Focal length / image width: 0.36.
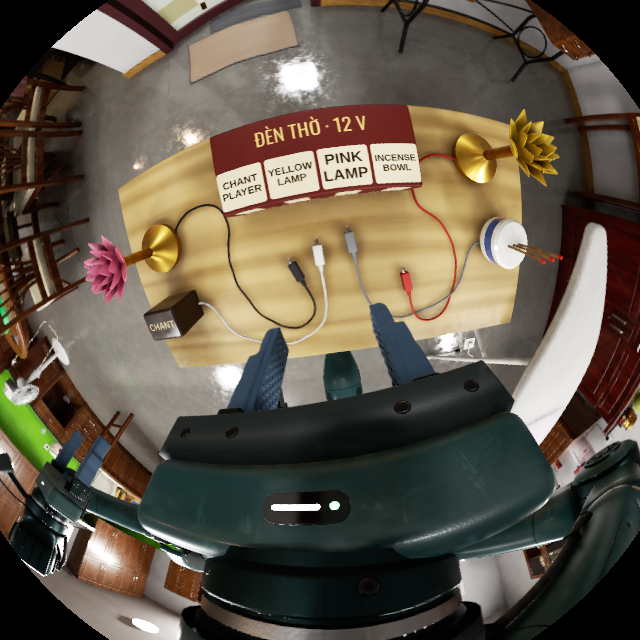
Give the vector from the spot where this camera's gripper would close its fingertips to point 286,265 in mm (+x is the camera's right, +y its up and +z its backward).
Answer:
(-55, 88, -186)

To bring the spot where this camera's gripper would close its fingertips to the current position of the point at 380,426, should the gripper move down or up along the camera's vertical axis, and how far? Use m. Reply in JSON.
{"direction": "down", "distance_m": 0.021}

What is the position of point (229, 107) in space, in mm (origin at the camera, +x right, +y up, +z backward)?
(-453, 1065, -742)

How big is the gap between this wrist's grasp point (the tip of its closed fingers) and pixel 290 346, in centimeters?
26.1

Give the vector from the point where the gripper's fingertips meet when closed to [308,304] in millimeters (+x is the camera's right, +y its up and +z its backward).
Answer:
(-23, 31, -214)

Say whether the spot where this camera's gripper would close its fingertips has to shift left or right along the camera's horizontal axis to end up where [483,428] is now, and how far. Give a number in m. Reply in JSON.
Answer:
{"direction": "right", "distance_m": 0.033}

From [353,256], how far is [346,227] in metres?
0.043

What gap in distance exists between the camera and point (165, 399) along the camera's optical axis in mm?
1663

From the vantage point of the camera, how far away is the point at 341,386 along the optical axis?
0.645 m

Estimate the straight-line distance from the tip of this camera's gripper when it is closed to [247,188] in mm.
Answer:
193

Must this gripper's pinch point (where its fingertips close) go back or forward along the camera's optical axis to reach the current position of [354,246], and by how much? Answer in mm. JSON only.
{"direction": "forward", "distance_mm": 158}

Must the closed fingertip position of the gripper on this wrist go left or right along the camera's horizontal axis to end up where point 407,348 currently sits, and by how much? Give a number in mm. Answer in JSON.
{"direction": "right", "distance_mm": 33}

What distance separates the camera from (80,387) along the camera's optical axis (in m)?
1.791

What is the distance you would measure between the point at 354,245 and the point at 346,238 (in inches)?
0.59

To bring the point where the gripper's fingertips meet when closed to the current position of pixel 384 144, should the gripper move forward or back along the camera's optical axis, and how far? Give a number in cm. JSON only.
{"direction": "forward", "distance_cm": 4.7}

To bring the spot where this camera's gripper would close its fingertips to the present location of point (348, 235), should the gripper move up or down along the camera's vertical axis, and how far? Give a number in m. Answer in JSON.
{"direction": "up", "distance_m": 0.123}

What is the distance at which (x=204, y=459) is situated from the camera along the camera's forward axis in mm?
53

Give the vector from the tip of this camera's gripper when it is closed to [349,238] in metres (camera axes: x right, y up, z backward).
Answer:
(0.036, 0.119, -0.153)

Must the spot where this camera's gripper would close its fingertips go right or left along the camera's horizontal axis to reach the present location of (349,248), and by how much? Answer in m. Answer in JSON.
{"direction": "right", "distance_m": 0.037}
